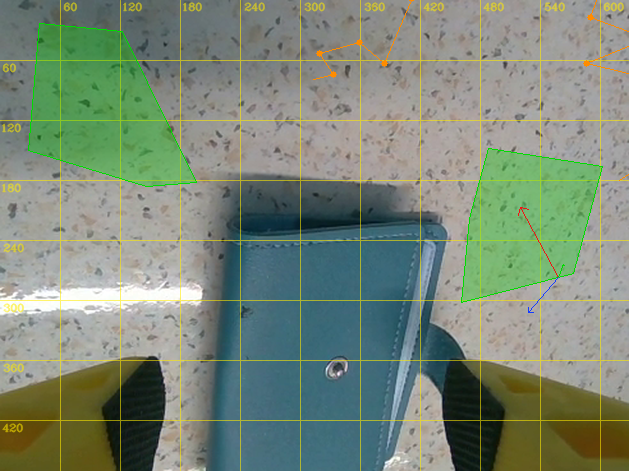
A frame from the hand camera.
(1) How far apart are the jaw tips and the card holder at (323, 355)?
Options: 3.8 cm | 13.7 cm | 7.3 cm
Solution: 7.3 cm
